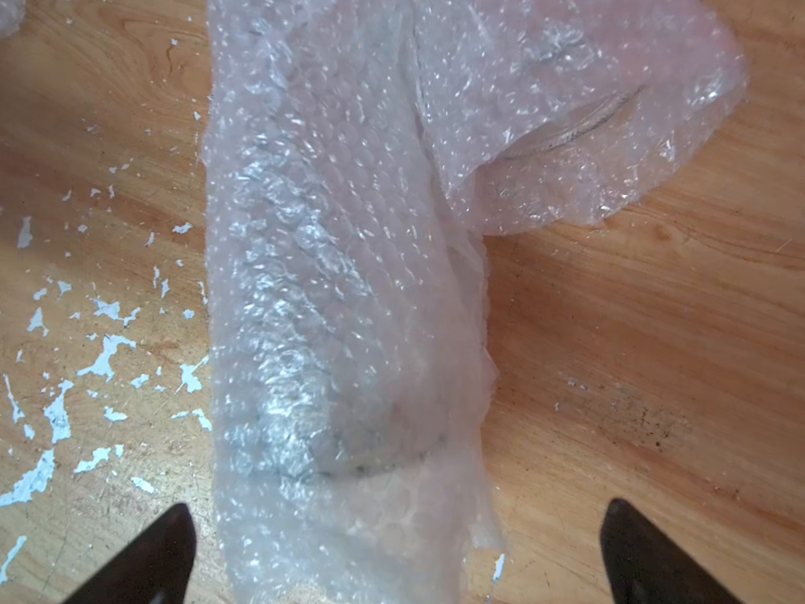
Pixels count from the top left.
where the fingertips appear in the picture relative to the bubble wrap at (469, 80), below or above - Below.
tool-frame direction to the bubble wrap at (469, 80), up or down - Up.
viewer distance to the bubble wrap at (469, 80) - 0.157 m.
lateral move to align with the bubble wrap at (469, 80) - 0.024 m right.
